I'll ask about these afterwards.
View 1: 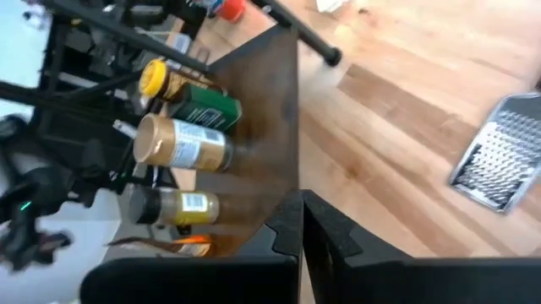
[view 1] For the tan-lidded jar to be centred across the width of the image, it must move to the right.
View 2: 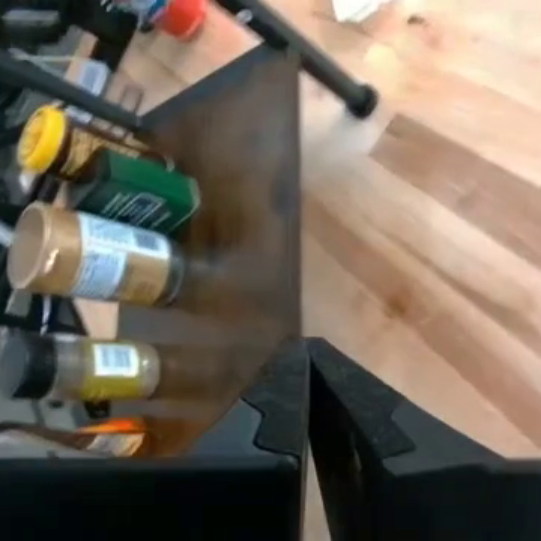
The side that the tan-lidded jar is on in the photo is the left.
